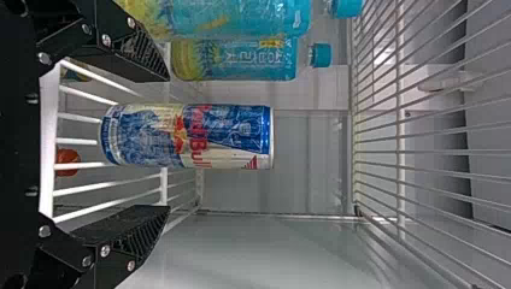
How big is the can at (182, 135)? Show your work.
Real size ≈ 13.1 cm
Edges: (100, 134), (272, 137)
Size in the image = √((272 - 100)² + (137 - 134)²) = 172 px
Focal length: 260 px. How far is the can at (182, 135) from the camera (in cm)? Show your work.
Depth = focal length × real size / size in the image = 260 × 13.1 / 172 = 19.8 cm
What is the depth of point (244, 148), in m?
0.194
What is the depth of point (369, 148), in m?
0.474
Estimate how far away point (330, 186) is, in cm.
48.8
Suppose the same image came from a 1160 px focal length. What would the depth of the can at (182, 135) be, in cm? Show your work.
Depth = focal length × real size / size in the image = 1160 × 13.1 / 172 = 88.3 cm
